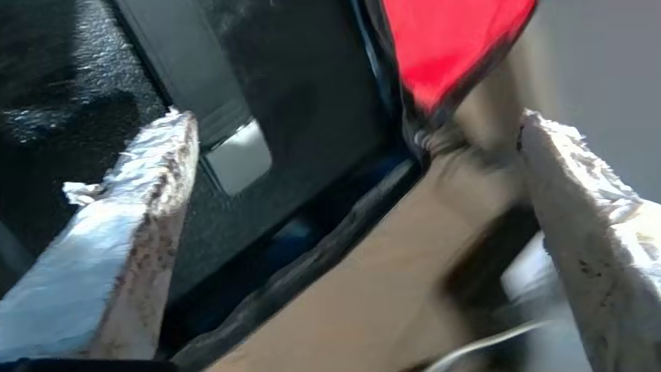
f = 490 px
The depth of the point at x=362, y=318 is 529 mm.
From the camera's viewpoint, the closer of the point at x=111, y=105 and the point at x=503, y=278 is the point at x=111, y=105.
The camera is separated from the point at x=615, y=147 by 481 mm.
